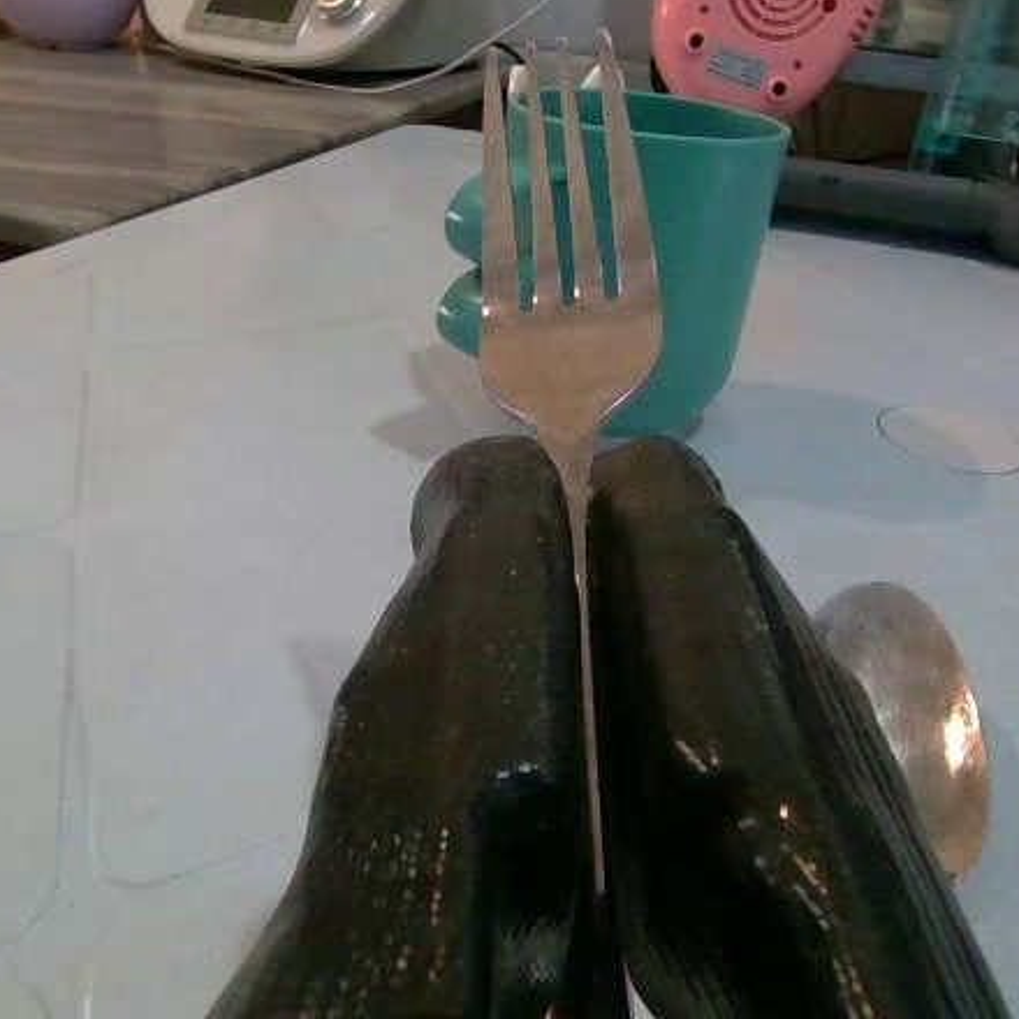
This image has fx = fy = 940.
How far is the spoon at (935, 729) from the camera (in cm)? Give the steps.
Actual span ≈ 4.9 cm
Opposite edges: (858, 584), (988, 829)
Span in pixels = √((988 − 858)² + (829 − 584)²) = 277 px
Depth = focal length × actual span / span in pixels = 940 × 4.9 / 277 = 16.6 cm
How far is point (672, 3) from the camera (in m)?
0.549
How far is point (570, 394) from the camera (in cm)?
11.7
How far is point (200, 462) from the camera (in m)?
0.256
